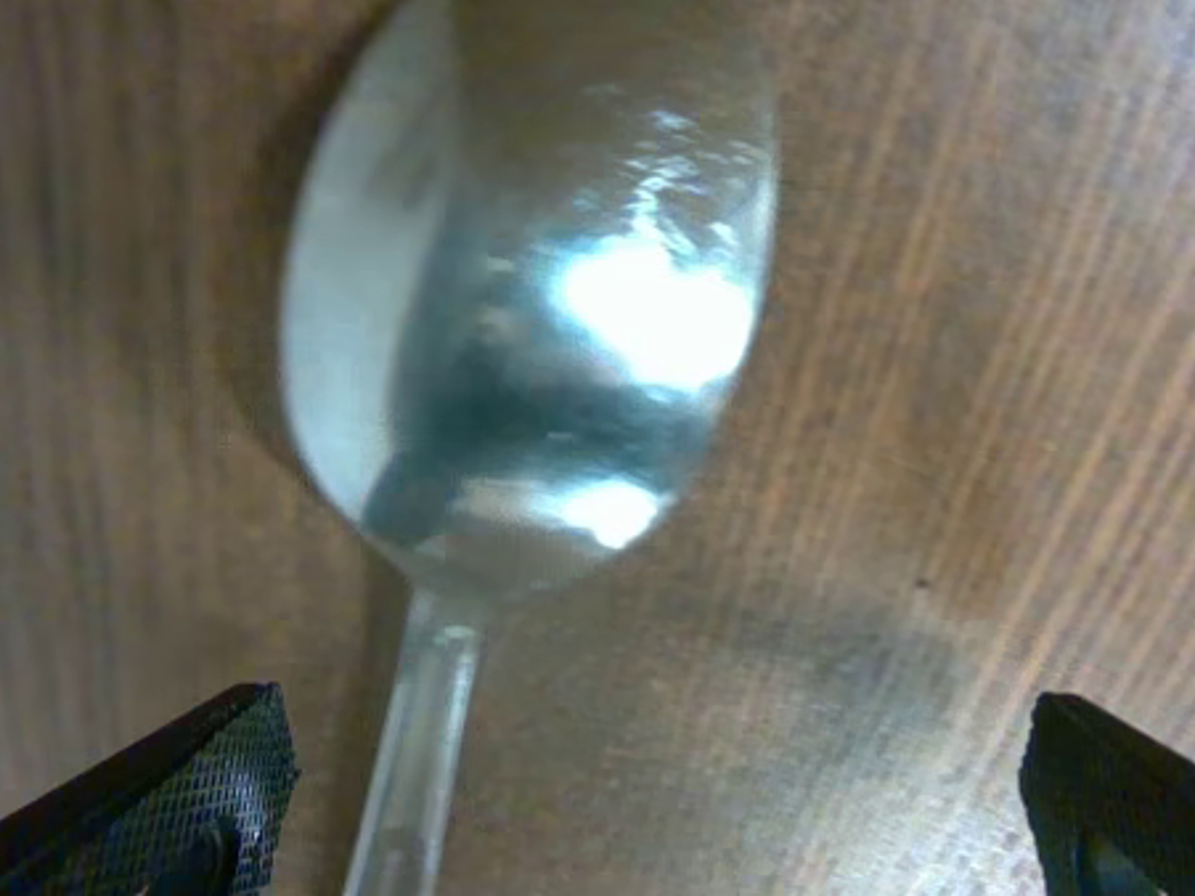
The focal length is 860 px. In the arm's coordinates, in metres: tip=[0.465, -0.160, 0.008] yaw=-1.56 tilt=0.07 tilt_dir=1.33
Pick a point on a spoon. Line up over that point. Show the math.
Spoon: at (531, 258)
Spot straight below the gripper: (656, 648)
Offset right in the image ≈ -0.011 m
Offset up in the image ≈ 0.052 m
Image right, in the arm's axes = (cos(yaw), sin(yaw)) = (cos(-1.56), sin(-1.56)) = (0.011, -1.000)
Image up, in the arm's axes = (-sin(yaw), cos(yaw)) = (1.000, 0.011)
Move = offset right × image right + offset up × image up = -0.011 × (0.011, -1.000) + 0.052 × (1.000, 0.011) = (0.052, 0.012) m
Target = tip + move = (0.465, -0.160) + (0.052, 0.012) = (0.517, -0.148) m
Distance to move = √(0.052² + 0.012²) = 0.053 m
Already lined up (within 0.02 m)? 0.053 ≥ 0.02, so no
